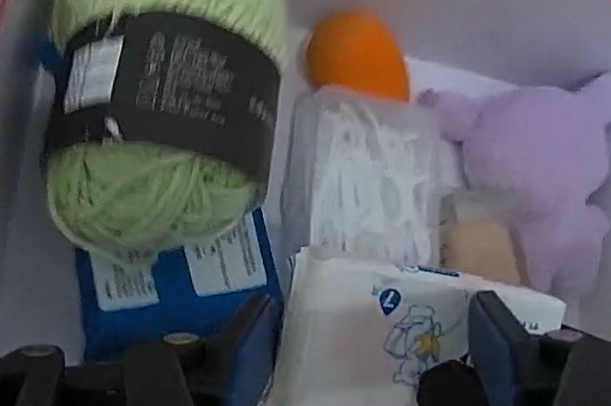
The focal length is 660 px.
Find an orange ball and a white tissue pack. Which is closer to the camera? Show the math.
Orange ball: at (355, 53), depth ≈ 26.6 cm
White tissue pack: at (365, 326), depth ≈ 14.1 cm
Depths: 14.1 < 26.6
Answer: white tissue pack
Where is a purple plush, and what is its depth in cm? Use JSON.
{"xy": [536, 144], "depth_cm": 29.4}
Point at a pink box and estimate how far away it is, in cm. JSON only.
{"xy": [486, 3], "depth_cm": 27.1}
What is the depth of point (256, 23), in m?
0.19
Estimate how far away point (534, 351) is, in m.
0.11
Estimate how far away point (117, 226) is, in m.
0.18
